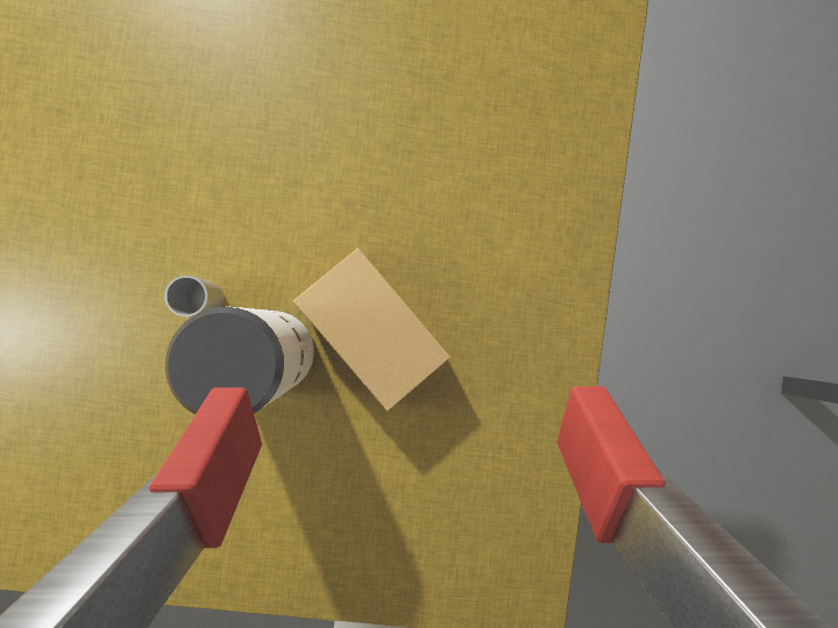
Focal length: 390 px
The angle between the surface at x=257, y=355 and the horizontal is 0 deg.
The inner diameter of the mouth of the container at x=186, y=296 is 3.0 cm.
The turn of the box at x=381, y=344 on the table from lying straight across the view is 50 deg.
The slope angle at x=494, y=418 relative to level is 0 deg.
